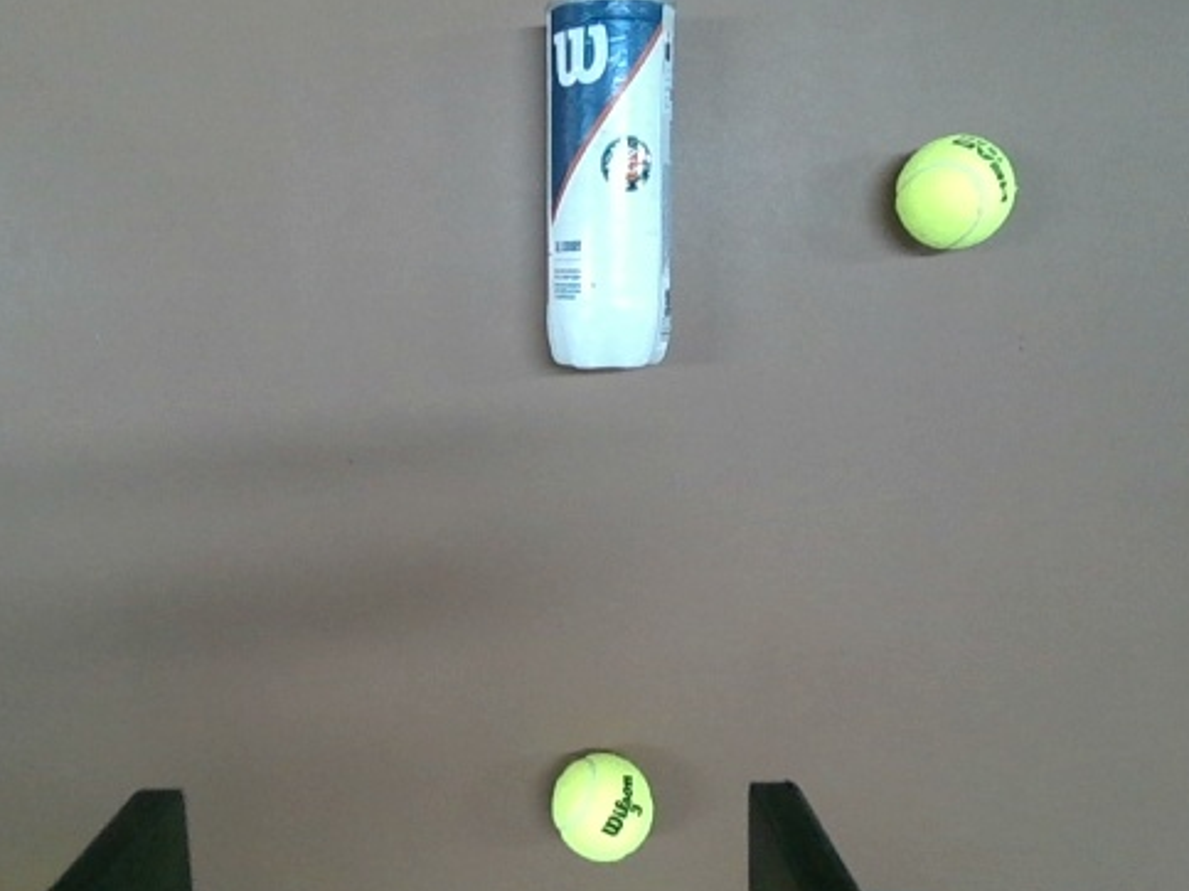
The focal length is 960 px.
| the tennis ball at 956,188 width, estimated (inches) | 2.6 |
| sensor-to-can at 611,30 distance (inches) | 20.6 |
